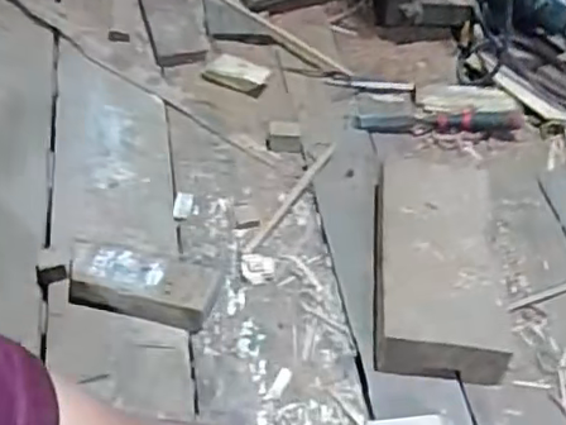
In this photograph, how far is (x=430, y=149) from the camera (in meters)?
1.03

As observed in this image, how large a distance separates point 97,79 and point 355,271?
0.51 metres

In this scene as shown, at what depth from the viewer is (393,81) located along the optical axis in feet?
3.67

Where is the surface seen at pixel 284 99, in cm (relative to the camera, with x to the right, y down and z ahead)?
(0.3, -16.1, 105.5)

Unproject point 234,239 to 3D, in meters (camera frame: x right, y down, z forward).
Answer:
(-0.059, 0.033, 0.906)

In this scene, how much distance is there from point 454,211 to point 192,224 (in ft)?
1.05

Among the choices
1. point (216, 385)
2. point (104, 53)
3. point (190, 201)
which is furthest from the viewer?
point (104, 53)

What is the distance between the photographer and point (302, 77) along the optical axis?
113.1 cm

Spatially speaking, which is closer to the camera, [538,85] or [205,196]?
[205,196]

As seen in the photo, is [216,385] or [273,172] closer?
[216,385]

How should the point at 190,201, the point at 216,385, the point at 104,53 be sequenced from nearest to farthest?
the point at 216,385 < the point at 190,201 < the point at 104,53

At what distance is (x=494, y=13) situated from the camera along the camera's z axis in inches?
43.95

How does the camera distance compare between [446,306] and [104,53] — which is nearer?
[446,306]

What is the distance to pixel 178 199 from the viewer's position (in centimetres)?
94.4

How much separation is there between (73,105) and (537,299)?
0.69 m

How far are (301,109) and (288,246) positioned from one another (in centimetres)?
23.3

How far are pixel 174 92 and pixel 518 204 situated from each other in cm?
51.4

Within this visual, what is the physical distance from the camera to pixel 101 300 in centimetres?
82.4

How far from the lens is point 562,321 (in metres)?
0.87

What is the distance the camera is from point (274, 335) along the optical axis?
0.83 meters

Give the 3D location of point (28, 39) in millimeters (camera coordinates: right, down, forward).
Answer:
(-392, -266, 1160)

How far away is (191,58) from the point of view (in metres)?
1.11

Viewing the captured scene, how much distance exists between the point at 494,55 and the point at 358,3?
0.782 feet
